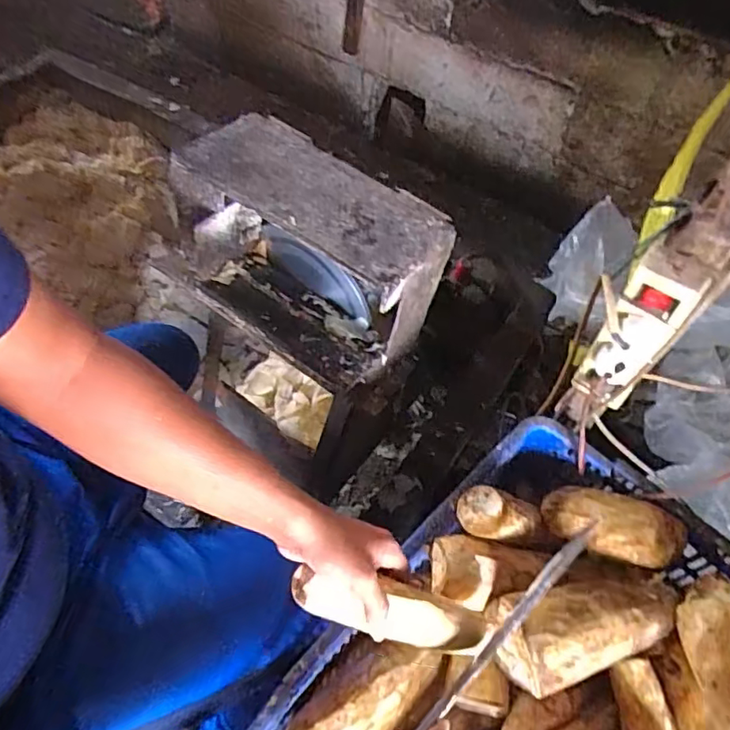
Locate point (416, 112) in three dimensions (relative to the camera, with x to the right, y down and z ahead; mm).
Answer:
(172, -839, 1892)

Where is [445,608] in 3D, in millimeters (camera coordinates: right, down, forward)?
(74, 226, 529)

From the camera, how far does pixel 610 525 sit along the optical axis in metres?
0.65

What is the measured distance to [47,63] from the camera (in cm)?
168.2

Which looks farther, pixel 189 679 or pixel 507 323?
pixel 507 323

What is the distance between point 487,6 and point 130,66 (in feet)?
4.82

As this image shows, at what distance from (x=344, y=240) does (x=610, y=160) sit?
130.1 cm

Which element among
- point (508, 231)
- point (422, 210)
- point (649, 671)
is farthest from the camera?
point (508, 231)

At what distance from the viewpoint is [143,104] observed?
1635 millimetres

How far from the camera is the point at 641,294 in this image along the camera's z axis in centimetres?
50.2

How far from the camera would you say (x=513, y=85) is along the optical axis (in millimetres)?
1665

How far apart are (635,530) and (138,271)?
50.71 inches

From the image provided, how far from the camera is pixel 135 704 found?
0.49 meters

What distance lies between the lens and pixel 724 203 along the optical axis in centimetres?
43.9

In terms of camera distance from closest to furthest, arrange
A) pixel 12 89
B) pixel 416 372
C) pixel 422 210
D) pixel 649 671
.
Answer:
pixel 649 671 < pixel 422 210 < pixel 416 372 < pixel 12 89

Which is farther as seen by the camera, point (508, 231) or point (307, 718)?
point (508, 231)

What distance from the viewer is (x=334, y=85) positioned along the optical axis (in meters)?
1.93

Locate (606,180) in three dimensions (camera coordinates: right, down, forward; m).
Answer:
(0.729, -0.555, 1.720)

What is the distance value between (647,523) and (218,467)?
0.47 metres

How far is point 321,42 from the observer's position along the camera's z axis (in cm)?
182.1

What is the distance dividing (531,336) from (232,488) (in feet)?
3.44

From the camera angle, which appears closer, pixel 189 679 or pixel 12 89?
pixel 189 679

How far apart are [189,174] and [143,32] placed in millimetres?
1930
